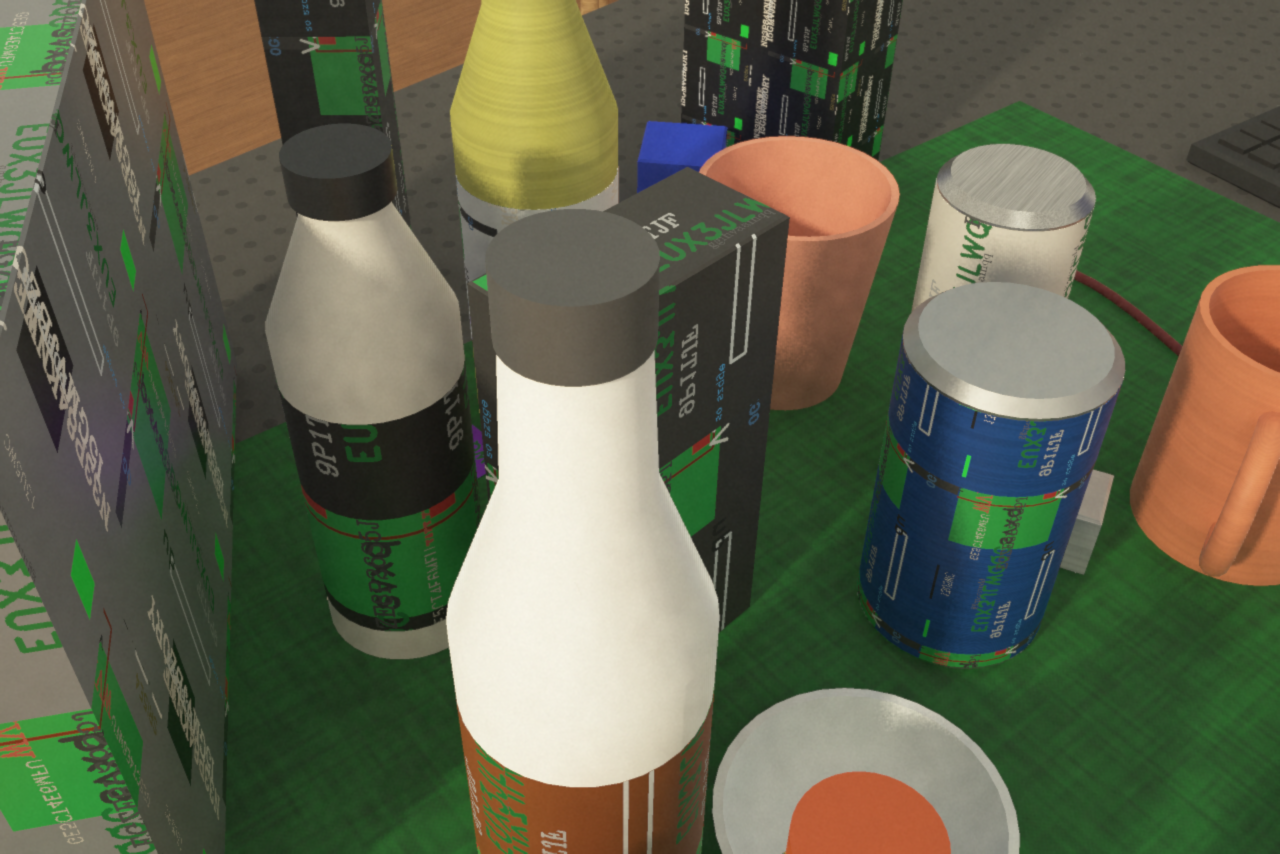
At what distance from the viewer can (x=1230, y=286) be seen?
0.461 m

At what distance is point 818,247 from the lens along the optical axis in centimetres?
47.4

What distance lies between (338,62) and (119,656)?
0.306 m

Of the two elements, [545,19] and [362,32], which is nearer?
[545,19]

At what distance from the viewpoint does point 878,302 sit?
1.977 feet

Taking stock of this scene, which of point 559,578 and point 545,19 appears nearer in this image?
point 559,578

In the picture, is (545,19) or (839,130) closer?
(545,19)

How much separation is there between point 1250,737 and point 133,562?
35.2 centimetres

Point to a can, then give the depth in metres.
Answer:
(983, 469), 0.375 metres

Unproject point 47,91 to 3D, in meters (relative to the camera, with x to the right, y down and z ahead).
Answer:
(-0.147, -0.083, 0.313)

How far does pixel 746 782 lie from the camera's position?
1.275 feet

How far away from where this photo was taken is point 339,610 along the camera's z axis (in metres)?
0.435

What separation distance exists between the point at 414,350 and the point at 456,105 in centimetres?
12.2

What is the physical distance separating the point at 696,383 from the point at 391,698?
16.1cm

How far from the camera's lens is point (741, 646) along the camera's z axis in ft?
1.463

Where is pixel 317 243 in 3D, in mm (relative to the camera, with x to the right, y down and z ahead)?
(-88, -50, 346)

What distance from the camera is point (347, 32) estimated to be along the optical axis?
0.513 m

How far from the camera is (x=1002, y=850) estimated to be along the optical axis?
14.36 inches
